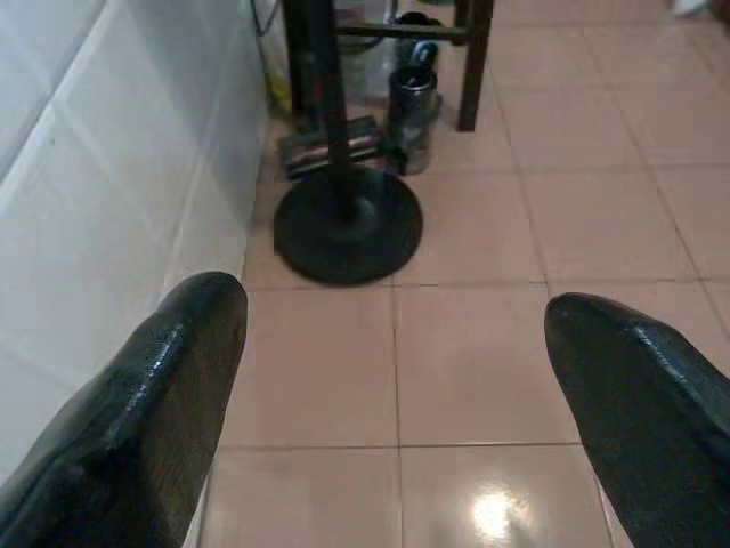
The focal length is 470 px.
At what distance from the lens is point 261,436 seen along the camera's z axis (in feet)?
2.327

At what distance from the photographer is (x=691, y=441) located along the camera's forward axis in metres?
0.059

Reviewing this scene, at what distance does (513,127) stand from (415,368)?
2.012ft

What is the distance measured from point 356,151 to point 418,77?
18.7 centimetres

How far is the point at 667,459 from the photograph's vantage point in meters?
0.063

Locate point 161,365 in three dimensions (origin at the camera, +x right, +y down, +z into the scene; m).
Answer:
(-0.029, 0.013, 0.064)

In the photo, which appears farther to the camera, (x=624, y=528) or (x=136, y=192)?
(x=136, y=192)

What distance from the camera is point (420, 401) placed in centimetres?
73.7

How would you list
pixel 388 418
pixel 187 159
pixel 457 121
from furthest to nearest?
1. pixel 457 121
2. pixel 388 418
3. pixel 187 159

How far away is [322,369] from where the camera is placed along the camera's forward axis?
2.511 feet

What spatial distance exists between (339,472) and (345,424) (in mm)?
70

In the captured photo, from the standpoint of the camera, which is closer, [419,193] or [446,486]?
[446,486]

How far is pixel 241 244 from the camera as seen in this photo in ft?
2.754

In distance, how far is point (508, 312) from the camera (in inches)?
31.77

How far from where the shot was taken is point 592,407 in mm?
83

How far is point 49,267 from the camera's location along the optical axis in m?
0.351

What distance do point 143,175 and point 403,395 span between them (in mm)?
488

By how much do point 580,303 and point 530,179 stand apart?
36.80 inches

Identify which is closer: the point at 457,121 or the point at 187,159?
the point at 187,159

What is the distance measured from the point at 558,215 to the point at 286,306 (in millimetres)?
547

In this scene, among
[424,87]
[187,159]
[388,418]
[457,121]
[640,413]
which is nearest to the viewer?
[640,413]

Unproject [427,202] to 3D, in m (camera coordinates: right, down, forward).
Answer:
(0.113, -0.141, 0.934)

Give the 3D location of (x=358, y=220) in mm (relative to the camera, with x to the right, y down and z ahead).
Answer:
(-23, -99, 879)
